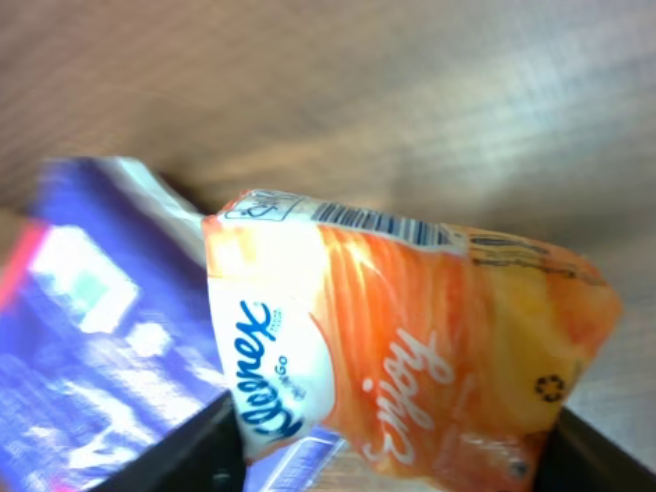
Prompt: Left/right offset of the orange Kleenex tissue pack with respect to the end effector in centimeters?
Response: right by 0.5

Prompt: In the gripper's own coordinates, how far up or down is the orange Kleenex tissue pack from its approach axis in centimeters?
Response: up by 3.0

